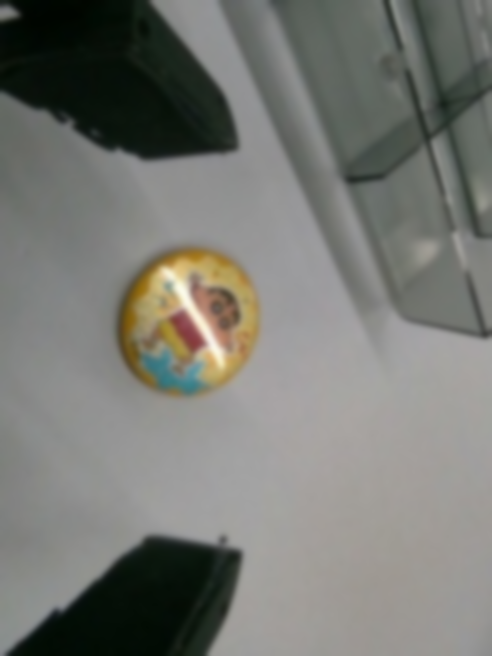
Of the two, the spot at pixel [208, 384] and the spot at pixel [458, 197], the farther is the spot at pixel [458, 197].
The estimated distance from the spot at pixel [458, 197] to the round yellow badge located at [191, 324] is 132mm.
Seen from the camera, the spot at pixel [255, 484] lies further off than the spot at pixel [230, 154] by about 29mm.
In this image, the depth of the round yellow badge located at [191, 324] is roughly 131mm.
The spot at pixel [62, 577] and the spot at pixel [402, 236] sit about 146mm from each other.
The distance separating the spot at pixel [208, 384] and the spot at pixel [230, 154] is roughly 71mm.
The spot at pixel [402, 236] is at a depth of 146mm.
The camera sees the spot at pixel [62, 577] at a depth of 129mm.
